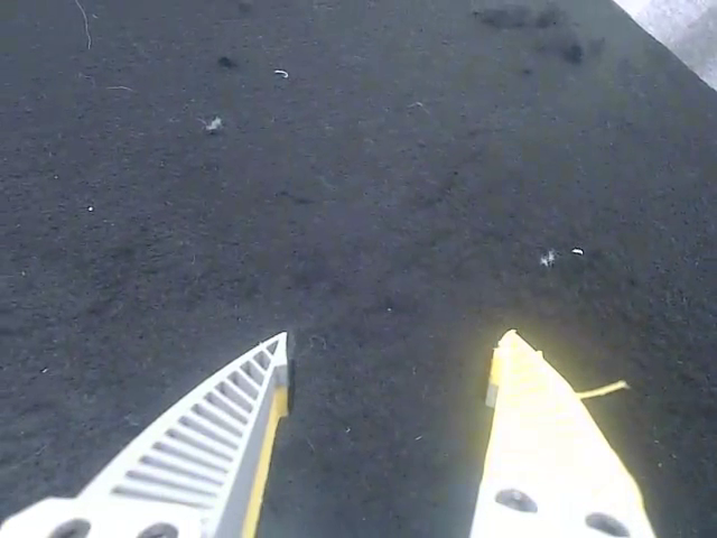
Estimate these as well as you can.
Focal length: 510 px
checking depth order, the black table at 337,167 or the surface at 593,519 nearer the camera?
the surface at 593,519
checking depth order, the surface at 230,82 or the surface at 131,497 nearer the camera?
the surface at 131,497
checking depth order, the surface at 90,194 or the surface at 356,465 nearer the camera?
the surface at 356,465
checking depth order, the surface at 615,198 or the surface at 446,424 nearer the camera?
the surface at 446,424
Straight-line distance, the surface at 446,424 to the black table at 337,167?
approximately 5.5 inches
